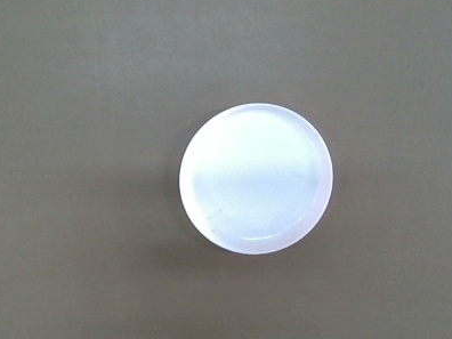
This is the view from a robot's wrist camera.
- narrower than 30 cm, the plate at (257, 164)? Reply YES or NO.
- YES
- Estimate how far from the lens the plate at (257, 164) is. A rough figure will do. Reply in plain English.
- I'd say 54 cm.
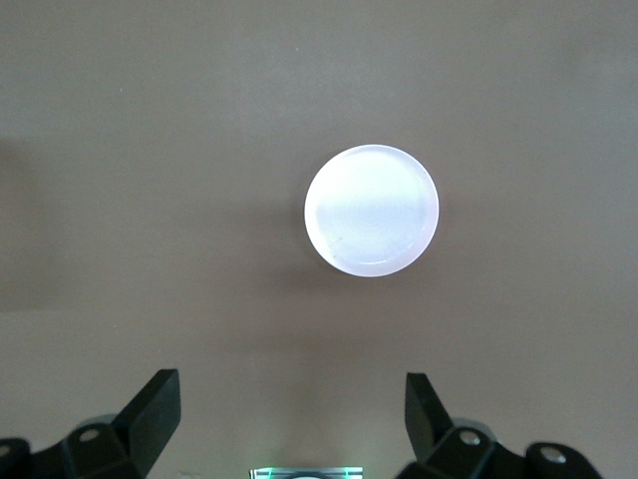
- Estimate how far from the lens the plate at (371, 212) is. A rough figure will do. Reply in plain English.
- I'd say 54 cm.
